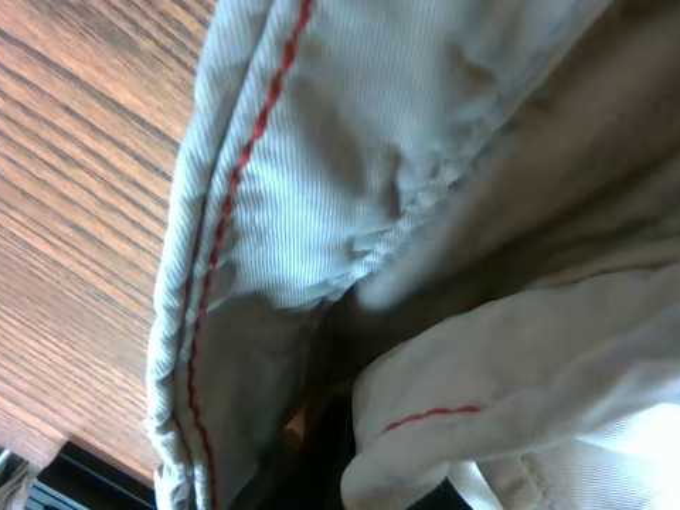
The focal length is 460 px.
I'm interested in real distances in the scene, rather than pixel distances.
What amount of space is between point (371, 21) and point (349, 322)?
0.213 feet

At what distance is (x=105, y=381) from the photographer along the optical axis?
178 millimetres

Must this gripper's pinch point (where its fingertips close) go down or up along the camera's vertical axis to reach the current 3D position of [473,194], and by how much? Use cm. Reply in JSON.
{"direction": "up", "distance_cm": 4.5}

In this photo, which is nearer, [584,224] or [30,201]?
[584,224]

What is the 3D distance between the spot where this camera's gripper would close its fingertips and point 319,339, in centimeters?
2.4

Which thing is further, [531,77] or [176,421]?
[176,421]

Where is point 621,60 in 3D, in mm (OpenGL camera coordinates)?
(43, 29, -66)

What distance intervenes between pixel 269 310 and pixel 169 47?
55mm

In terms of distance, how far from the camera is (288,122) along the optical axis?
0.08 m

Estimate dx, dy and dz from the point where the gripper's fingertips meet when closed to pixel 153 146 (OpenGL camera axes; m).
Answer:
(-0.046, 0.058, -0.010)

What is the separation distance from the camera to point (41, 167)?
0.396 ft

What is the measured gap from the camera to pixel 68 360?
0.584ft

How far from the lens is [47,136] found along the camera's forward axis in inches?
4.48

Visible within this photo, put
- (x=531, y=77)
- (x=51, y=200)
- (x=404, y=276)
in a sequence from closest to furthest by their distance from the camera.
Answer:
(x=531, y=77)
(x=404, y=276)
(x=51, y=200)

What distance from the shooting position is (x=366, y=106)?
7.8 centimetres

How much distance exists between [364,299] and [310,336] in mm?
16

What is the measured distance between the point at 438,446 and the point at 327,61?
6.4 cm

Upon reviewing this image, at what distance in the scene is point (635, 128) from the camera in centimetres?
7.2

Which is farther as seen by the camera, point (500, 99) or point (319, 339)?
point (319, 339)

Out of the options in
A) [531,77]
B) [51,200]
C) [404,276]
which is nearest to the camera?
[531,77]

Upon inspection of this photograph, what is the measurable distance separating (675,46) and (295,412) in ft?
0.33

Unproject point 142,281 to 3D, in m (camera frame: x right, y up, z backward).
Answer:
(-0.056, -0.008, -0.135)

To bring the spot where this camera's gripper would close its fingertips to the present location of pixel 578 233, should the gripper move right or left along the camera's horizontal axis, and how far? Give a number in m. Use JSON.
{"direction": "right", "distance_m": 0.041}

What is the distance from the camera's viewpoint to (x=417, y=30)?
70 mm

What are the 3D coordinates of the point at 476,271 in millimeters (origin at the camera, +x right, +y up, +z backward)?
(29, -3, -95)

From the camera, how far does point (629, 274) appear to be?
0.276 ft

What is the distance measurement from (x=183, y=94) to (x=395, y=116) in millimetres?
45
